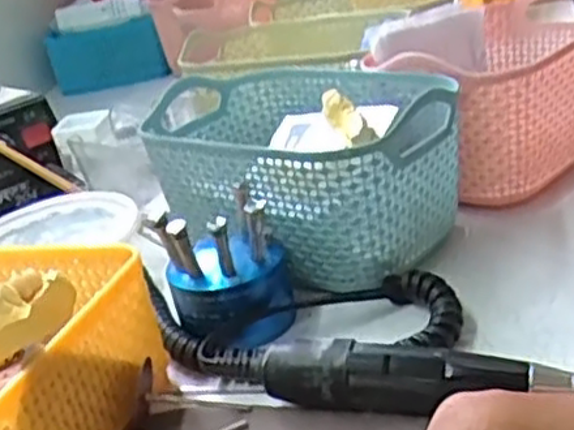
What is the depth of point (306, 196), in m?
0.443
